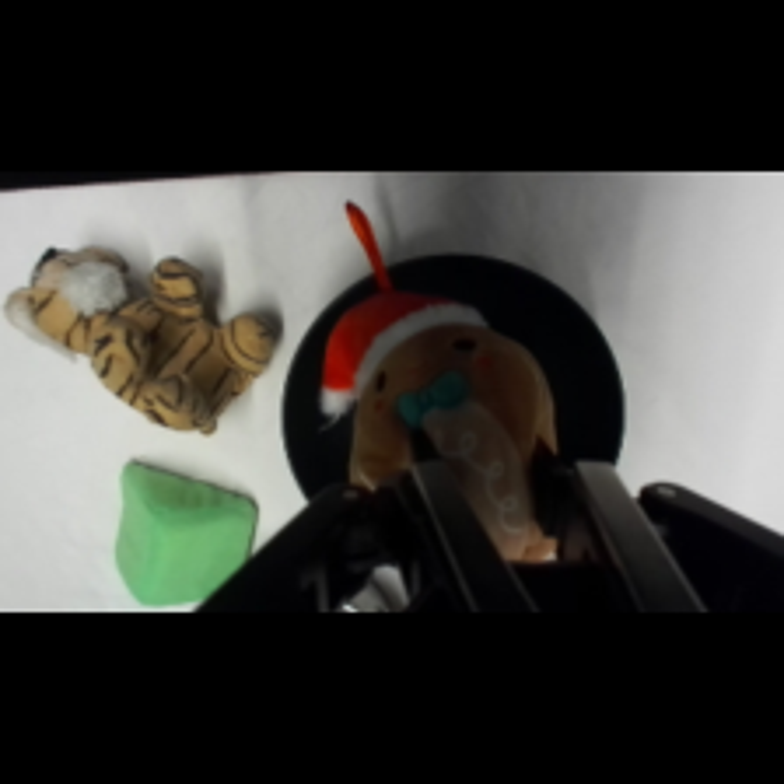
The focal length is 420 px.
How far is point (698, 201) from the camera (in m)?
0.233
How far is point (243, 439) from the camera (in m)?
0.295
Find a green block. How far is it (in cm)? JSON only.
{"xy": [180, 526], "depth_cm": 26.9}
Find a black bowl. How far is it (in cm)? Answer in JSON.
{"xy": [586, 341], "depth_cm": 20.9}
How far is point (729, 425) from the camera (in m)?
0.265
